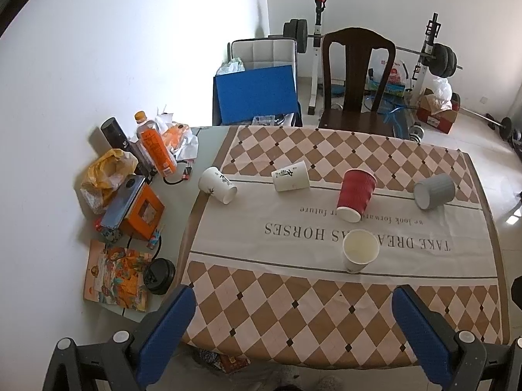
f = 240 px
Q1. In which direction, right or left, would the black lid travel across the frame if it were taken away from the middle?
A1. left

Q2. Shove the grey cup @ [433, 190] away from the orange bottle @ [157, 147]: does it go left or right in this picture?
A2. right

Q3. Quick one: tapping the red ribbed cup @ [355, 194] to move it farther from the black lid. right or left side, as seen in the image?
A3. left

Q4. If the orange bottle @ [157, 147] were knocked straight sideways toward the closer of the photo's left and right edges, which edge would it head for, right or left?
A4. left

